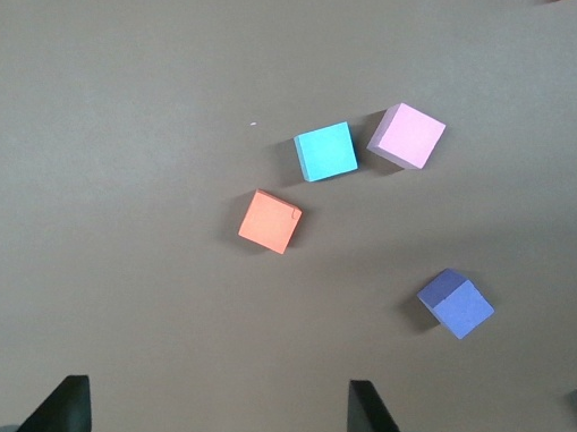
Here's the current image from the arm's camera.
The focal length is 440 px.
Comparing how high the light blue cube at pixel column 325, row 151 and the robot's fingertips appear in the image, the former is higher.
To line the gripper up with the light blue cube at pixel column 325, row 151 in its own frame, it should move 106 mm right and 133 mm up.
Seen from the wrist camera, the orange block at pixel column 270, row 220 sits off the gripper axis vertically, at 47 mm up.
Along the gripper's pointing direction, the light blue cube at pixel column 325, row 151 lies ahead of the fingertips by 389 mm.
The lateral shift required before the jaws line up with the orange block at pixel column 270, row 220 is 39 mm right.
